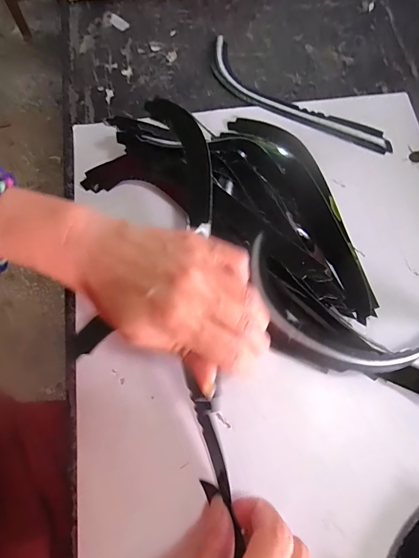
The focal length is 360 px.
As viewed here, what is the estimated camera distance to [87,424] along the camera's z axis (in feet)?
0.822

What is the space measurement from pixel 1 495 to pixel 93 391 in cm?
14.7

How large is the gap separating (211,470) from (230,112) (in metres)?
0.300

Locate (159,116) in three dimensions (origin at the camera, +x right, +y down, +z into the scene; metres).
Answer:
(-0.039, -0.128, 0.281)

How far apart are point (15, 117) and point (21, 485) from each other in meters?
1.450

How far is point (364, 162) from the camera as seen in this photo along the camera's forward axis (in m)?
0.320

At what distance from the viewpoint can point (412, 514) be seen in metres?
0.230

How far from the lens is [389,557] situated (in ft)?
0.728

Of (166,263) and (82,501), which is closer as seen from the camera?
(166,263)

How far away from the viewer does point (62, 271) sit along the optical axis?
227 millimetres

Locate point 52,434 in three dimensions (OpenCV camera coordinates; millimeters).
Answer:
(-156, 155, 358)

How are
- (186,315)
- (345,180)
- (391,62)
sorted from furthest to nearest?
(391,62)
(345,180)
(186,315)

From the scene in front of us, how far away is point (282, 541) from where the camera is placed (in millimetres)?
180

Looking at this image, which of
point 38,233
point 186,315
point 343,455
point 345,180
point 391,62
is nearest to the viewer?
point 186,315

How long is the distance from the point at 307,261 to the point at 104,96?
0.254 metres

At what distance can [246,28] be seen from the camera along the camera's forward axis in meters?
0.377

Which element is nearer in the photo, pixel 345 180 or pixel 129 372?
pixel 129 372

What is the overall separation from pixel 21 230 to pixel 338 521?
10.70 inches

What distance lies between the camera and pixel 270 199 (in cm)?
28.3

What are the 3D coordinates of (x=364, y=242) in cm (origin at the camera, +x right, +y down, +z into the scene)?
(12.7, -3.0, 29.5)

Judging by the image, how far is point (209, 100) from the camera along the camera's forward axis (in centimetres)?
34.4

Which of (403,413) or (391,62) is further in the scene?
(391,62)

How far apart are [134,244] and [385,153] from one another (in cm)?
24.6
